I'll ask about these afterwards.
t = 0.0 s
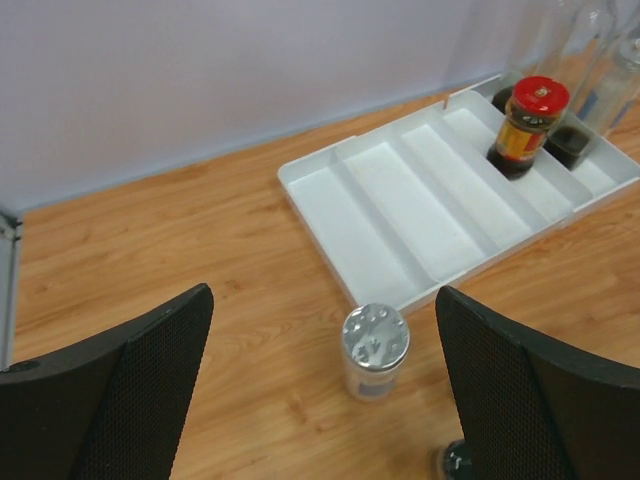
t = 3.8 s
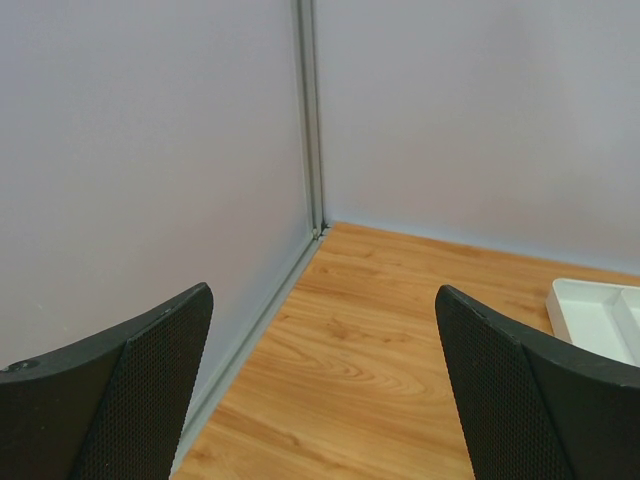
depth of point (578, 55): 52.6 cm.
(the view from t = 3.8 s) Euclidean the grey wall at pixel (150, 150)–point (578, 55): 56.3 cm.
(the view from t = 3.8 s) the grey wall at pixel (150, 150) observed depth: 39.8 cm.
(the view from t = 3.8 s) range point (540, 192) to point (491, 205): 8.0 cm.
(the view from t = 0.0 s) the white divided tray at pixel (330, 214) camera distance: 56.8 cm.
